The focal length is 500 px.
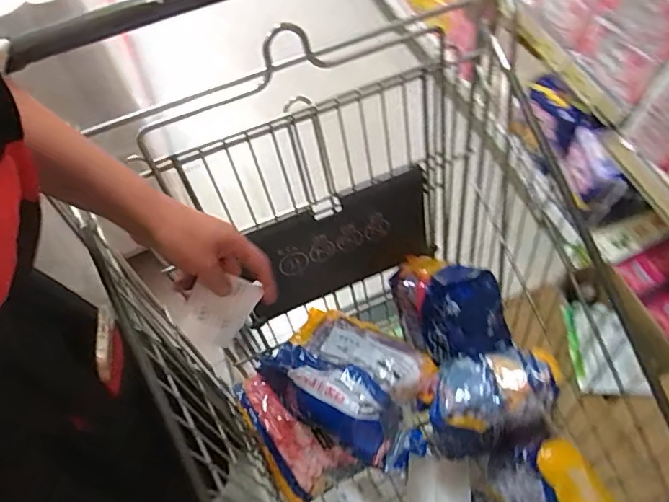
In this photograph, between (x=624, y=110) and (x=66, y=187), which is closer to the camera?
(x=66, y=187)

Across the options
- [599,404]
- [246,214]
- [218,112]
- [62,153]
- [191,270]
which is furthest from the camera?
[599,404]

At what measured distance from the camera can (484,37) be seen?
0.56 m

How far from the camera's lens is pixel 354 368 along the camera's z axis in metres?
0.60

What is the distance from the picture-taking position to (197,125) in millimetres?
768

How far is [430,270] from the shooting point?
69.7 cm

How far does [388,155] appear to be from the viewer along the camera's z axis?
0.58m

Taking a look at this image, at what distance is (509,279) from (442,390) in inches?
17.98

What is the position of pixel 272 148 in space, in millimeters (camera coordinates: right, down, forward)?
(-65, -107, 525)

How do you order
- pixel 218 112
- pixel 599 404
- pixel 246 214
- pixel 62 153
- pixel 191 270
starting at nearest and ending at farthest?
pixel 62 153, pixel 191 270, pixel 246 214, pixel 218 112, pixel 599 404

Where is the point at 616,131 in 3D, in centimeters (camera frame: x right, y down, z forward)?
(57.5, -24.4, 102.4)

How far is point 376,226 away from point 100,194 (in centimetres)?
34.3

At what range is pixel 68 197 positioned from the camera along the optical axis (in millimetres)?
398

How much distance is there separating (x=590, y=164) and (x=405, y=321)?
2.087 ft

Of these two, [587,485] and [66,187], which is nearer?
[66,187]

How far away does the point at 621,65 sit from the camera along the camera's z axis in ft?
3.19

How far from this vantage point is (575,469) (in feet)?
1.91

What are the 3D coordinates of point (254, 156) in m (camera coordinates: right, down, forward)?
(-0.085, -0.100, 0.529)

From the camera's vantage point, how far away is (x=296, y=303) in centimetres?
68.3

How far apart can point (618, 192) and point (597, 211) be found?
0.09m

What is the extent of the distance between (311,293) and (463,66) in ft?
1.11

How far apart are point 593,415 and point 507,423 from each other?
413 millimetres
